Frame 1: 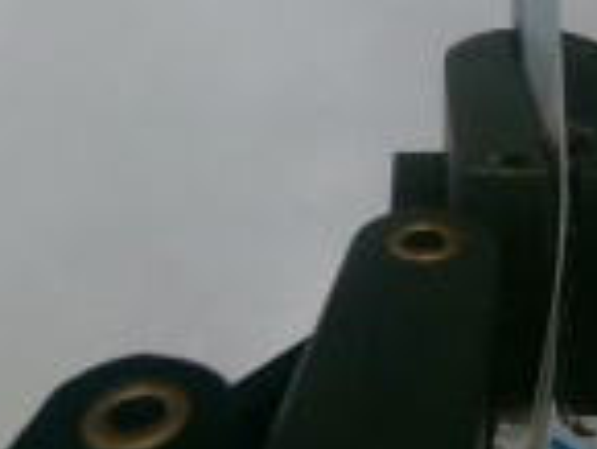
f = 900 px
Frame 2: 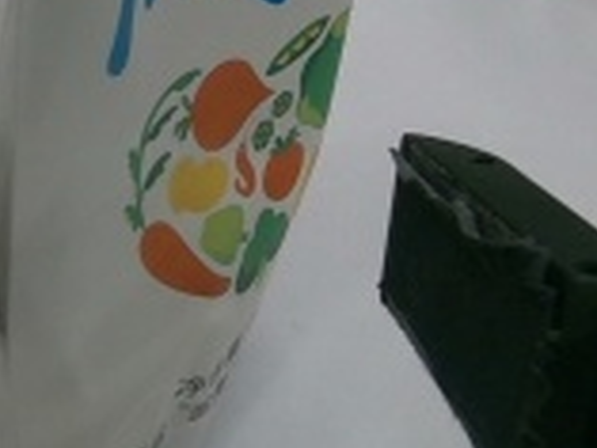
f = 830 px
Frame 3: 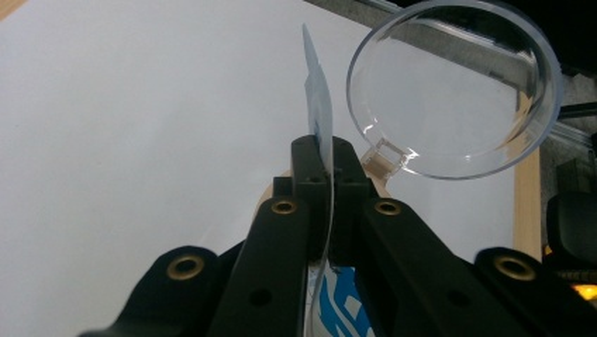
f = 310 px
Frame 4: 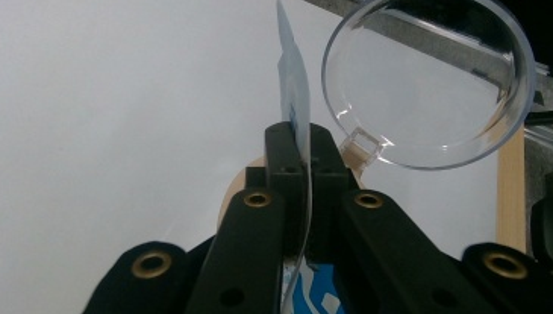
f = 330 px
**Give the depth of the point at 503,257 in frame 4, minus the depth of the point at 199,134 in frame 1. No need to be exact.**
-191 mm.

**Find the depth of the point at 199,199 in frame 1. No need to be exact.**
Roughly 250 mm.

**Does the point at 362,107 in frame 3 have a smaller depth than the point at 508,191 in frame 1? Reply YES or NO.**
NO.

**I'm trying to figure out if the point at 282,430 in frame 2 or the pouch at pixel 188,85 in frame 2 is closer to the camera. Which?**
The pouch at pixel 188,85 in frame 2.

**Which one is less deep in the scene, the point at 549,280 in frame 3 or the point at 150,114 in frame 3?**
The point at 549,280 in frame 3.

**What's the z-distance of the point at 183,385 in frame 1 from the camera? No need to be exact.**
Roughly 68 mm.

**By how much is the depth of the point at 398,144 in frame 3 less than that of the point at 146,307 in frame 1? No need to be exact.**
86 mm.

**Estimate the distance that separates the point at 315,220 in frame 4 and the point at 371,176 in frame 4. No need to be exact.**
Roughly 209 mm.

